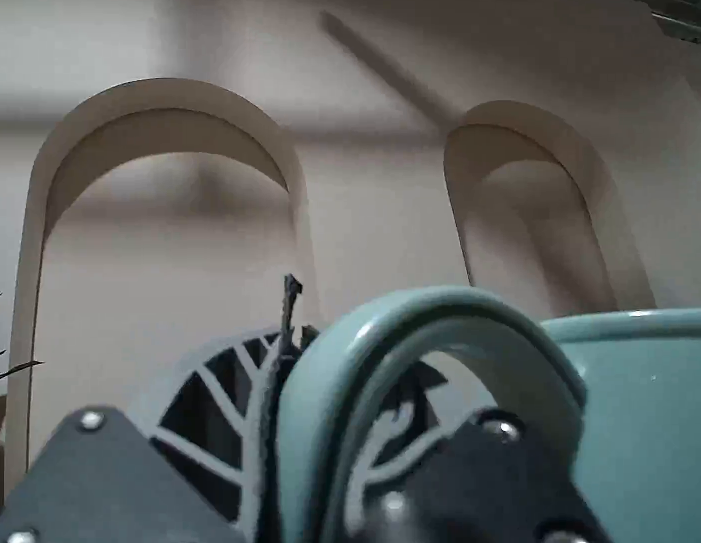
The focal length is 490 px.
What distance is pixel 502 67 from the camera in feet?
6.33

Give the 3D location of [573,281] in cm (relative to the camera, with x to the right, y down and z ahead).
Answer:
(88.4, 5.0, 195.3)

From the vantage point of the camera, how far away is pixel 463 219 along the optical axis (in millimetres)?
1866

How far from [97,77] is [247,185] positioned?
0.59m

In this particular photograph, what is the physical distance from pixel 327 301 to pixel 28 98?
106.9cm

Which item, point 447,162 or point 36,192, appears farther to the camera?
point 447,162

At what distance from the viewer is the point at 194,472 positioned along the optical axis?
0.253ft

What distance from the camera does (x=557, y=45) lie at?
2096mm

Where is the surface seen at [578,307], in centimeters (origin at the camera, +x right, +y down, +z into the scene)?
(88.3, 14.8, 192.1)

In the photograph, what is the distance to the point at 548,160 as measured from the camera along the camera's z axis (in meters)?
2.10

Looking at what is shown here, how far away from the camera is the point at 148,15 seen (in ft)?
4.82

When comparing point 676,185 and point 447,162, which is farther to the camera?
point 676,185

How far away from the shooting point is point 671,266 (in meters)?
1.89

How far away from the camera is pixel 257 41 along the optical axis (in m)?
1.58

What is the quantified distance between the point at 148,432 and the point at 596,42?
8.894 feet

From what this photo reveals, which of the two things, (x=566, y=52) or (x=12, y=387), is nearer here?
(x=12, y=387)

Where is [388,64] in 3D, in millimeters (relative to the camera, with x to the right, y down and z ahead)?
(154, -763, 1736)

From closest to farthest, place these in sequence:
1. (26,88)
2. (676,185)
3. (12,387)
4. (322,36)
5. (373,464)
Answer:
1. (373,464)
2. (12,387)
3. (26,88)
4. (322,36)
5. (676,185)

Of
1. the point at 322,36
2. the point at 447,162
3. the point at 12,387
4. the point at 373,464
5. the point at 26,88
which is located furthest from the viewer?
the point at 447,162

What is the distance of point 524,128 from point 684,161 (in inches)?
31.84

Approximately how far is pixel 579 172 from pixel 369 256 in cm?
116.3

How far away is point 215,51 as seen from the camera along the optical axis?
1.51 metres

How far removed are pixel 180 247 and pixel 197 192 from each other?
20.1cm
